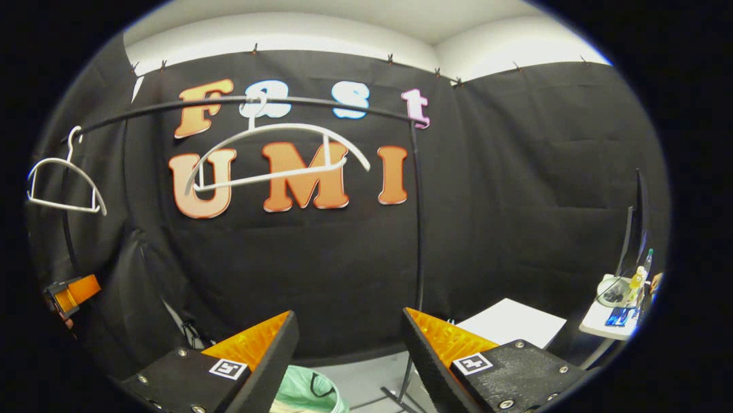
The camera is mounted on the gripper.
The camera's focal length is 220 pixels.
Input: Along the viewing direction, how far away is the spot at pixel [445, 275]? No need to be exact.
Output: That's 48 in.
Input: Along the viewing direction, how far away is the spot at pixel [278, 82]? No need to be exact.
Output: That's 34 in.
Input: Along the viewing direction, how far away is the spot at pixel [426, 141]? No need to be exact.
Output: That's 46 in.
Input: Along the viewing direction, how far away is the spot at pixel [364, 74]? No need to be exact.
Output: That's 41 in.
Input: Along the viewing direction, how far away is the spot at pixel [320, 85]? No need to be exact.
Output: That's 37 in.
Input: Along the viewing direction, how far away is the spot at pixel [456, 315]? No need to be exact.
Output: That's 50 in.
